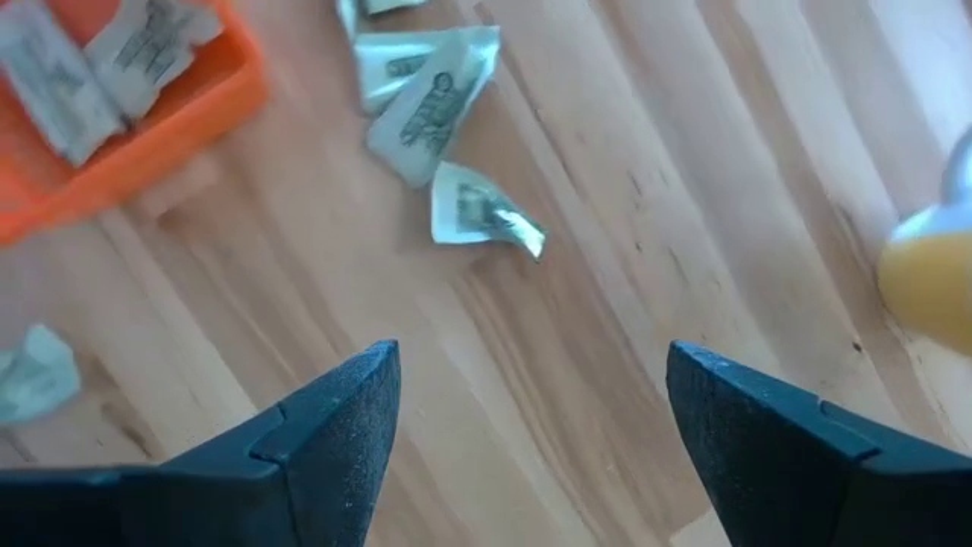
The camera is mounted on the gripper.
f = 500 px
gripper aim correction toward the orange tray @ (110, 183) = left by 5.7 inches and up by 1.0 inches
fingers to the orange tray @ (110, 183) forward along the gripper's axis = 3.0 inches
